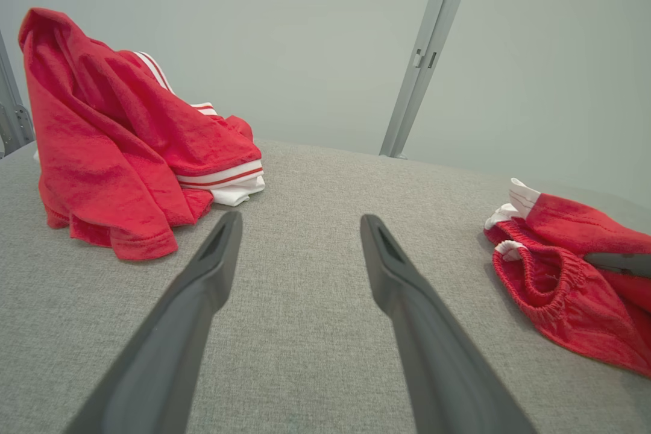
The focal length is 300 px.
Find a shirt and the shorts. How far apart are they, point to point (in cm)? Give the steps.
Shirt: at (108, 150), depth ≈ 22.1 cm
Shorts: at (566, 301), depth ≈ 20.7 cm
Difference in the image plane ≈ 35.8 cm
Depth difference = 22.1 − 20.7 = 1.4 cm
Total distance = √(difference in the image plane² + depth difference²) = √(35.8² + 1.4²) = 35.8 cm
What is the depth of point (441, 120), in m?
0.731
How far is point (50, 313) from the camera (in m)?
0.186
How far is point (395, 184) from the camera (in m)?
0.373
